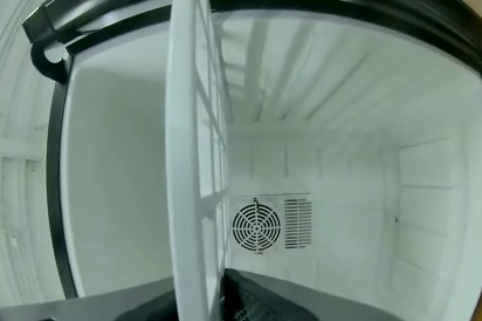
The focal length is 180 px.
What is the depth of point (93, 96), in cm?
12.3
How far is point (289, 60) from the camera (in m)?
0.13
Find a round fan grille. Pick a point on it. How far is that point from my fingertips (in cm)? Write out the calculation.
Where the fingertips would meet: at (208, 266), depth: about 10.7 cm
Round fan grille: at (256, 227), depth: about 28.7 cm
Ahead = object depth - fingertip depth = 28.7 - 10.7 = 18.0 cm
Right of the fingertips: about 7.0 cm
Down from the fingertips: about 2.2 cm
Distance = sqrt(ahead^2 + right^2 + down^2) = sqrt(18.0^2 + 7.0^2 + 2.2^2) = 19.4 cm
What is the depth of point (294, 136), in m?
0.28
